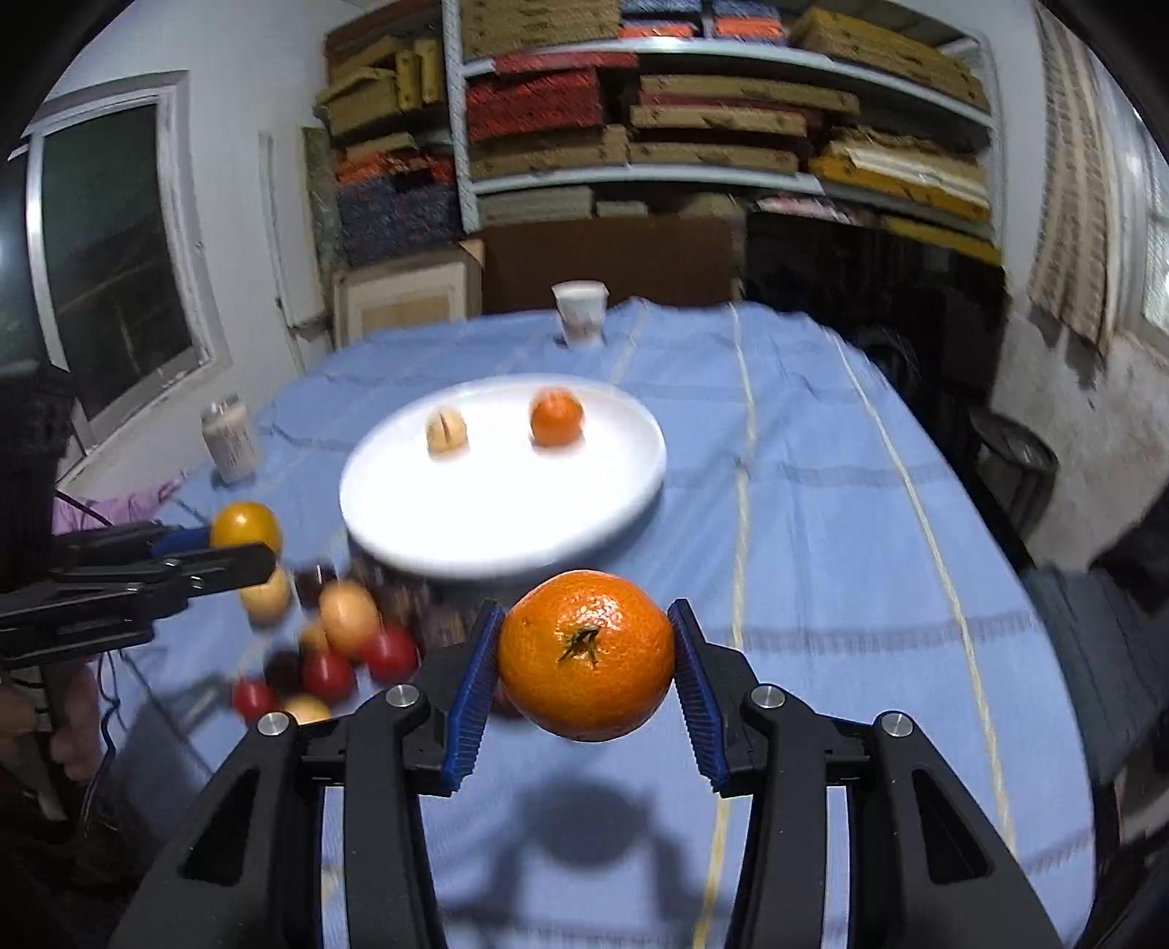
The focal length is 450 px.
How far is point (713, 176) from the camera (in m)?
1.099
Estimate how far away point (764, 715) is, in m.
0.069
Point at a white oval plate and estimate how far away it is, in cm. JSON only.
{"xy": [505, 505], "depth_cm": 33.3}
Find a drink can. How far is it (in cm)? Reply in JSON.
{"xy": [229, 433], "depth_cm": 37.2}
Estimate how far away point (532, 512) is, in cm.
32.6
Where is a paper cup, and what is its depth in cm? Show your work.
Location: (582, 301)
Edges: (559, 316), (606, 309)
Size in the image = sqrt((606 - 559)^2 + (316 - 309)^2) = 48 px
Actual size: about 6.5 cm
Depth = focal length * actual size / size in the image = 450 * 6.5 / 48 = 60.9 cm
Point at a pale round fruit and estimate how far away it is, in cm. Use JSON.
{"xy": [351, 617], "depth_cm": 22.2}
